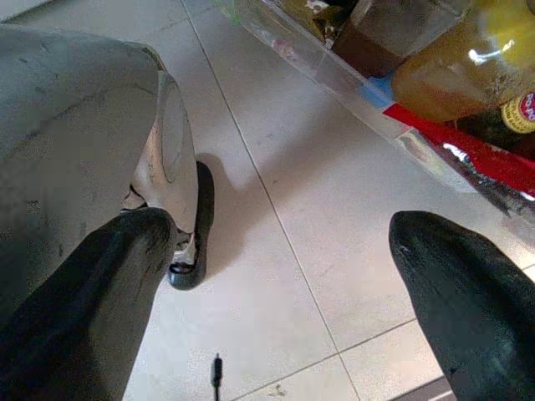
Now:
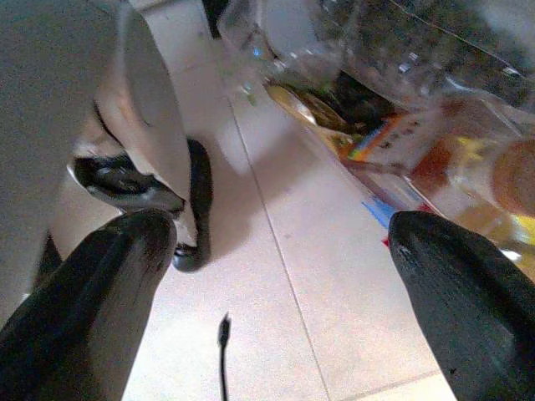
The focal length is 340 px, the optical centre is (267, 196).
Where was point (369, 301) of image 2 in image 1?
[365, 236]
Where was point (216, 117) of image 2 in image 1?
[199, 68]
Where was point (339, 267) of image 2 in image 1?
[333, 205]
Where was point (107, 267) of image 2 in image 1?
on the gripper
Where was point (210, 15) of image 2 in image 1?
out of view
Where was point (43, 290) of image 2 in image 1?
on the gripper
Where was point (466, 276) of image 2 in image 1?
on the gripper
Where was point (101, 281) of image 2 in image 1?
on the gripper
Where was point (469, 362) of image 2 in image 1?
on the gripper
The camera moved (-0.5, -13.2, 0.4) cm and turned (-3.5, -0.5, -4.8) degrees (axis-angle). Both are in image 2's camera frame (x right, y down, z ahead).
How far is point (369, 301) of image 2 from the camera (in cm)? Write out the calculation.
Match in image 1: (365, 236)
Lens distortion: small
With the camera's turn undone = (365, 236) rotated by (3.5, 0.5, 4.8) degrees = (365, 223)
Disparity in y = 223 − 301 = -78 px
Pixels from centre = 223 − 196 = 27 px
Depth = (focal length × move down − pixels from centre × move ahead) ÷ disparity = (340 × (-13.2) − 27 × 0.4) ÷ (-78) = (-4488 − 10.8) ÷ (-78) = -4498.8 ÷ (-78) = 57.7 cm
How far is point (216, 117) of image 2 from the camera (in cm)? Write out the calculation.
Match in image 1: (199, 68)
Lens distortion: small
With the camera's turn undone = (199, 68) rotated by (3.5, 0.5, 4.8) degrees = (212, 39)
Disparity in y = 39 − 117 = -78 px
Pixels from centre = 39 − 196 = -157 px
Depth = (focal length × move down − pixels from centre × move ahead) ÷ disparity = (340 × (-13.2) − (-157) × 0.4) ÷ (-78) = (-4488 − (-62.8)) ÷ (-78) = -4425.2 ÷ (-78) = 56.7 cm
